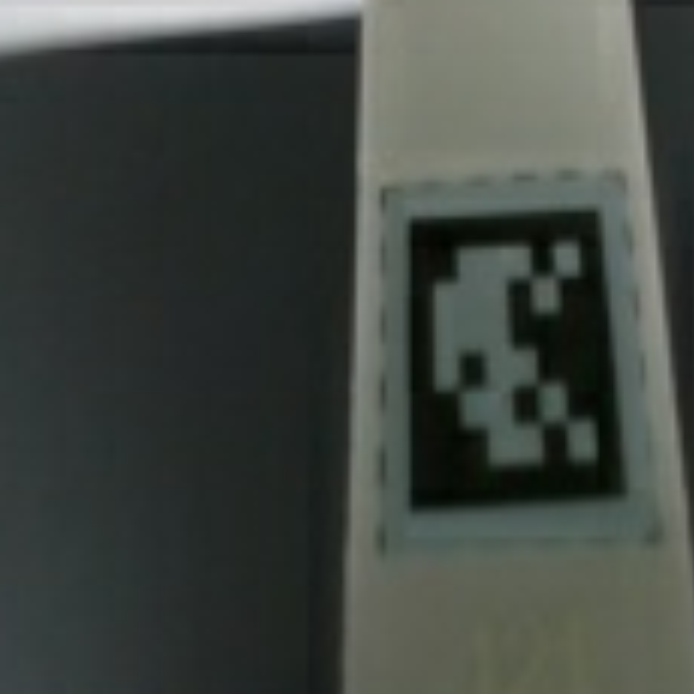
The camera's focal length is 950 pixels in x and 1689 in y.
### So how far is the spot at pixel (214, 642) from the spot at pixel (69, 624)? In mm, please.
around 56 mm

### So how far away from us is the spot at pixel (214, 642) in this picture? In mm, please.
around 392 mm

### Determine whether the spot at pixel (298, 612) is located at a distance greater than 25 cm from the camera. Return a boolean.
true

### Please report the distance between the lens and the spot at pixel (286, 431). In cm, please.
around 34.2 cm

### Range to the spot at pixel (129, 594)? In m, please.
around 0.382 m

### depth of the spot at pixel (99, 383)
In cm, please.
around 33.7 cm

